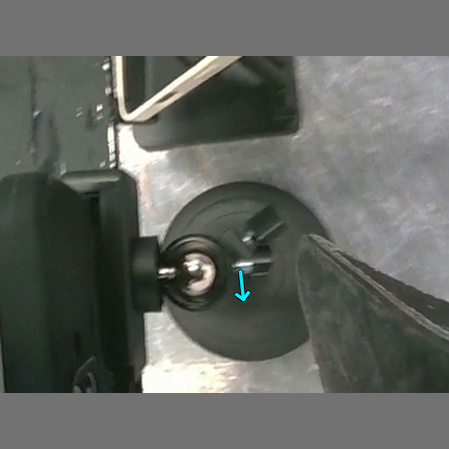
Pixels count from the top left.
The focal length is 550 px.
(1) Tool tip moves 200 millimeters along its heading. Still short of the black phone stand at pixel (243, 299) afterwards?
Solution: no
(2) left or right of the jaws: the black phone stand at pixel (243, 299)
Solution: Confirmed: right.
